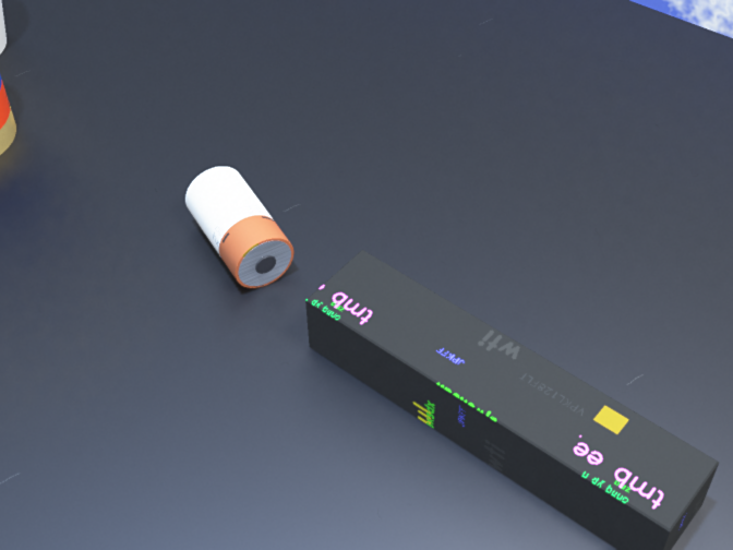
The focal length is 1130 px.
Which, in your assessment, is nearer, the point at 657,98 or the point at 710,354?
the point at 710,354

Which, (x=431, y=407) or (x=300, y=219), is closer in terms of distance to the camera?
(x=431, y=407)

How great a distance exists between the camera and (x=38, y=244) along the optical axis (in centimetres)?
60.8

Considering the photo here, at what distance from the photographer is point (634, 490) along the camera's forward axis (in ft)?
1.51

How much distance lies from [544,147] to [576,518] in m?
0.24

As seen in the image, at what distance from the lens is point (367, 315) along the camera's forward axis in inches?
20.66

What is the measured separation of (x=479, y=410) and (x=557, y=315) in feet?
0.33

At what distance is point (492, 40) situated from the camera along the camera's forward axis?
72.3 cm

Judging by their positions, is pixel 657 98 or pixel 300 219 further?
pixel 657 98

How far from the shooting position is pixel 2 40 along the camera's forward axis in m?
0.72

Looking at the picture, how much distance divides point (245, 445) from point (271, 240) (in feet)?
0.34

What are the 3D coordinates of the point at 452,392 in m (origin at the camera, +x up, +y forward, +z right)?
(-0.051, 0.496, 0.038)

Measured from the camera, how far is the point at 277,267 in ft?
1.91

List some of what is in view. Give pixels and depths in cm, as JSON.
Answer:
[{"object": "box", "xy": [511, 406], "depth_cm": 49.0}, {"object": "battery", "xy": [239, 227], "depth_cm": 57.0}]

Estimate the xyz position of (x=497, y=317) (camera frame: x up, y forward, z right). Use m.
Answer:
(-0.021, 0.571, 0.066)

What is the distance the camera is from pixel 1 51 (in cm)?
71.9

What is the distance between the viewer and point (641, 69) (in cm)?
70.3

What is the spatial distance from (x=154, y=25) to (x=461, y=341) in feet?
1.13
